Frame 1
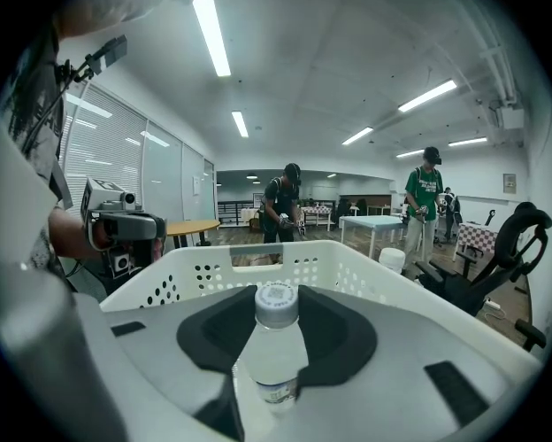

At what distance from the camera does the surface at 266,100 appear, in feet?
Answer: approx. 9.2 ft
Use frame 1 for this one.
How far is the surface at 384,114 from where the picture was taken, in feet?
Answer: approx. 8.5 ft
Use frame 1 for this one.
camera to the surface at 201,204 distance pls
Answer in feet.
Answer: approx. 11.5 ft
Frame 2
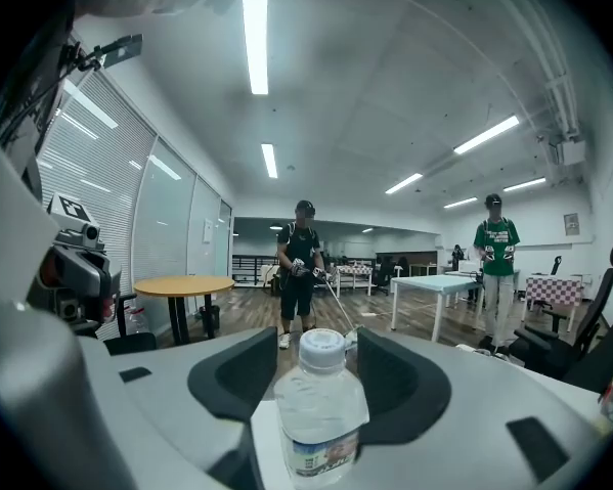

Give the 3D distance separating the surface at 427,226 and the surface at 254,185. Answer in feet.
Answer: approx. 22.1 ft
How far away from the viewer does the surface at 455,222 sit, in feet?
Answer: approx. 14.7 ft
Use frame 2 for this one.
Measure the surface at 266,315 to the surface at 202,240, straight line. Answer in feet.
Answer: approx. 6.2 ft
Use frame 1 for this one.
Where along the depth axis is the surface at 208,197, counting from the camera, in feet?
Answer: approx. 13.2 ft
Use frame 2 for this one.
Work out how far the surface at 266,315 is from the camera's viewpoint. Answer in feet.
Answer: approx. 8.3 ft
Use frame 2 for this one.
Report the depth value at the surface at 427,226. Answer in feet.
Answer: approx. 17.5 ft
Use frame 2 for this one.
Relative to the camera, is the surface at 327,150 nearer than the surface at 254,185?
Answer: yes
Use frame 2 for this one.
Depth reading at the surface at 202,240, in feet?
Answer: approx. 9.0 ft
